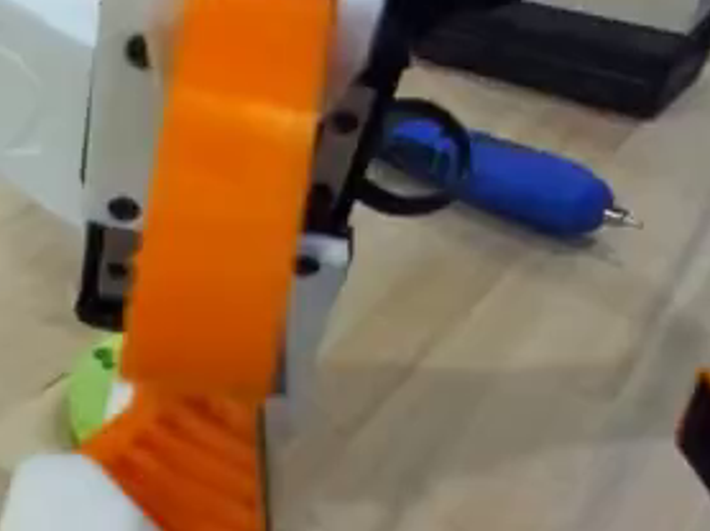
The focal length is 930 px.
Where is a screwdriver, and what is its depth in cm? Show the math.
Position in the image: (524, 185)
Edge pixels: (499, 216), (525, 147)
Apparent size = √((525 - 499)² + (216 - 147)²) = 74 px
True size ≈ 4.6 cm
Distance = focal length × true size / apparent size = 930 × 4.6 / 74 = 57.8 cm
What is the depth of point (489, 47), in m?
0.805
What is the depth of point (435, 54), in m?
0.841
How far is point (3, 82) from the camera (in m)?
0.237
